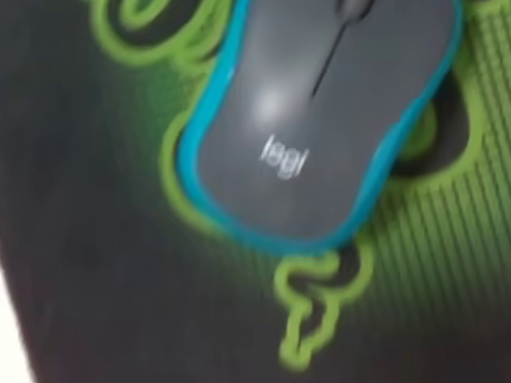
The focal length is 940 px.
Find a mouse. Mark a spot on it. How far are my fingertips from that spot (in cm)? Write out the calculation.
Where the fingertips would meet: pixel (234, 295), depth: about 12.0 cm
Mouse: pixel (341, 44), depth: about 23.6 cm
Ahead = object depth - fingertip depth = 23.6 - 12.0 = 11.6 cm
Right of the fingertips: about 3.2 cm
Down from the fingertips: about -3.3 cm
Total distance = sqrt(ahead^2 + right^2 + down^2) = sqrt(11.6^2 + 3.2^2 + (-3.3)^2) = 12.5 cm
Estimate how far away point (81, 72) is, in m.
0.277
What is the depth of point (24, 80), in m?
0.281
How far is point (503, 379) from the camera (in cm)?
27.1
